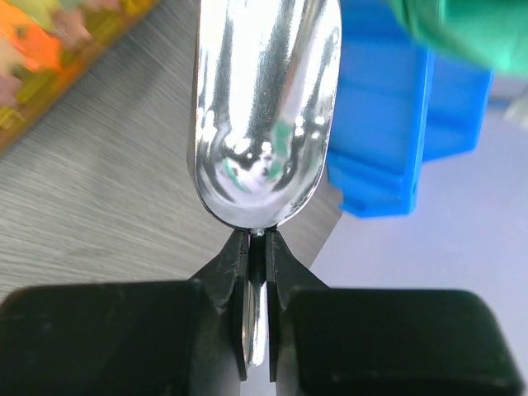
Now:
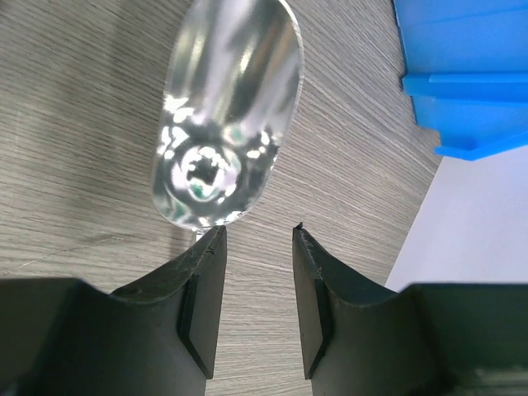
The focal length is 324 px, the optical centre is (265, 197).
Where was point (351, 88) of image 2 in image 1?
hidden
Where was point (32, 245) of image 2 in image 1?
[25, 252]
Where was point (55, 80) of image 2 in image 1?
[72, 135]
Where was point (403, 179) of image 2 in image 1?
[313, 222]
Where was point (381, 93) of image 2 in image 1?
hidden
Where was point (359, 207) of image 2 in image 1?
hidden
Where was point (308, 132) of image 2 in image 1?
hidden
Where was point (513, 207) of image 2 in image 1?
[386, 254]
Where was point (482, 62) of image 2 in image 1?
[371, 158]
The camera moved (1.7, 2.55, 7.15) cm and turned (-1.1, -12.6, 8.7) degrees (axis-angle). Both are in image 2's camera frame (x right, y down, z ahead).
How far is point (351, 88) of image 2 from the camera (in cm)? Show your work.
Same point in image 1: hidden, so can't triangulate
Depth by eye ≈ 24.3 cm
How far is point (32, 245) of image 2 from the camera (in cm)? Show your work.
Same point in image 1: (25, 252)
Lens distortion: small
Corrected for the turn = (25, 252) rotated by (1.1, 12.6, -8.7) degrees = (130, 266)
Shift in x = 130 − 32 = 98 px
Pixels from centre = 130 − 265 = -135 px
Depth = (focal length × move right − pixels from centre × move ahead) ÷ shift = (324 × 1.7 − (-135) × 7.15) ÷ 98 = (550.8 − (-965.25)) ÷ 98 = 1516.05 ÷ 98 = 15.5 cm
